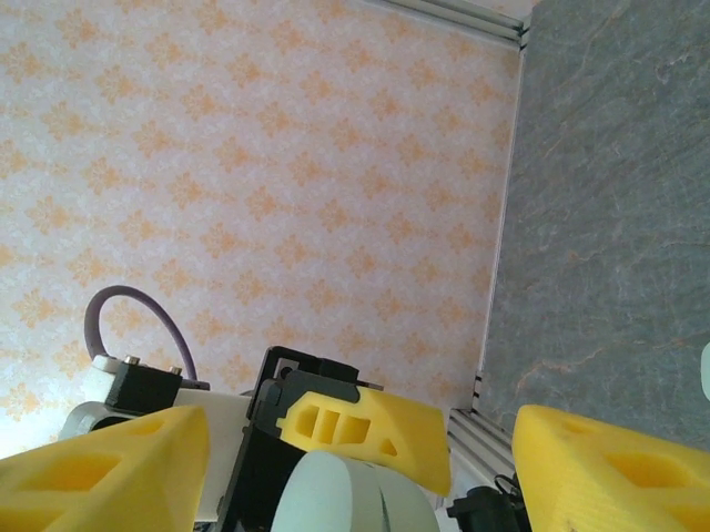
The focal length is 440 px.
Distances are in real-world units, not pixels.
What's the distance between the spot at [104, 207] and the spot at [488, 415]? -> 69.3 cm
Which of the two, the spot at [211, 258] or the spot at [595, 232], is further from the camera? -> The spot at [211, 258]
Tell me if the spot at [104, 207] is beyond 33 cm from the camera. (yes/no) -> Yes
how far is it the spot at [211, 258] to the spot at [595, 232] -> 56.5 cm
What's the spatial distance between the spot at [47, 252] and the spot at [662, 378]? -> 81.8 cm
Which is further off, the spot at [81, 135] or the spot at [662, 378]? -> The spot at [81, 135]
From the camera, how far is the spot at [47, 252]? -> 65.0 cm
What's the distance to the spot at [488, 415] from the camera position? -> 70.6 cm
